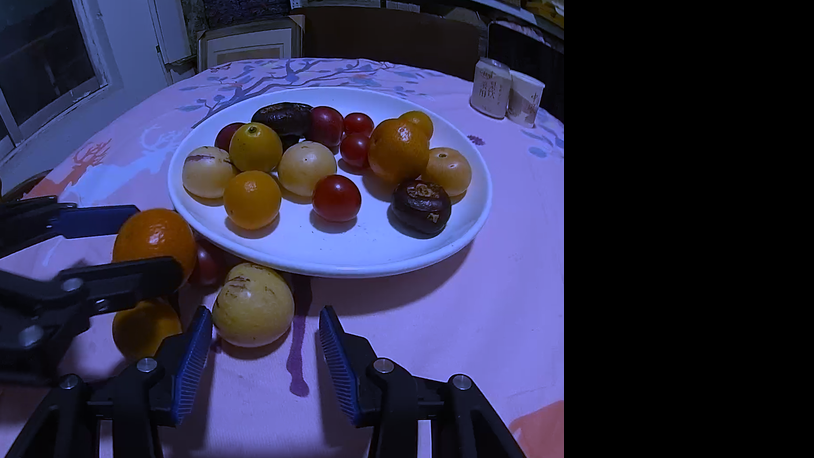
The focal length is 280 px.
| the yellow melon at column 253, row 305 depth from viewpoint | 5 inches |
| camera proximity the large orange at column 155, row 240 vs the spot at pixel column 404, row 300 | The large orange at column 155, row 240 |
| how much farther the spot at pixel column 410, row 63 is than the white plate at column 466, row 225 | 33 inches |
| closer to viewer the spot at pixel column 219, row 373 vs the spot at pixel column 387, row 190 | The spot at pixel column 219, row 373 |
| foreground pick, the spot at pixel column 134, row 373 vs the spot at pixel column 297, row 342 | The spot at pixel column 134, row 373 |
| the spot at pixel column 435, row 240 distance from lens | 6 inches |
